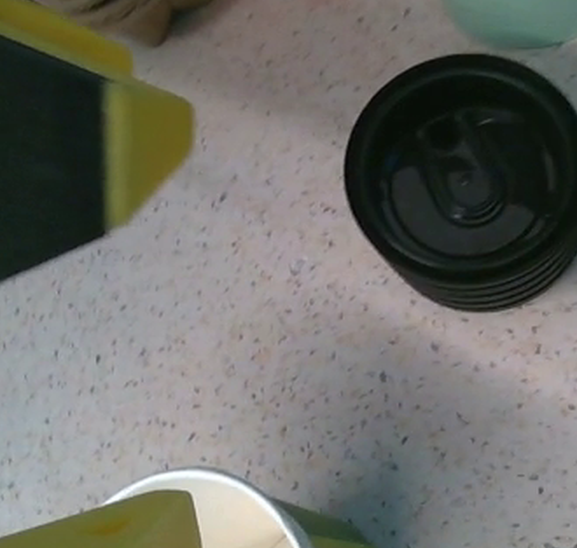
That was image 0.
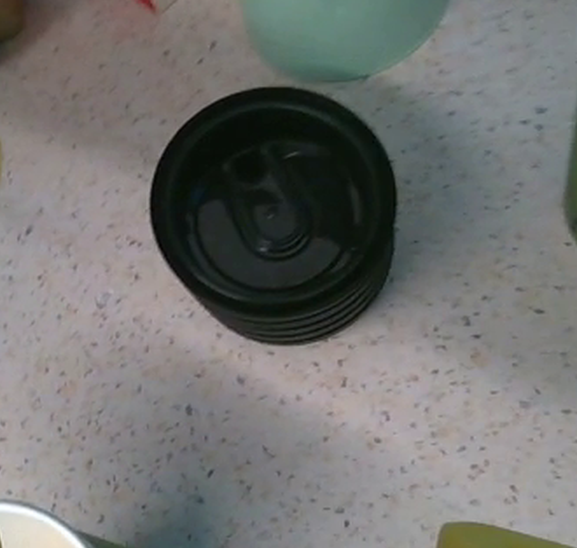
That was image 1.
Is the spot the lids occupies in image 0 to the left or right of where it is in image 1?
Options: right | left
right
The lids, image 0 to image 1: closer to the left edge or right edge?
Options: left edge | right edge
left edge
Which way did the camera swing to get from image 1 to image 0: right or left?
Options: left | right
left
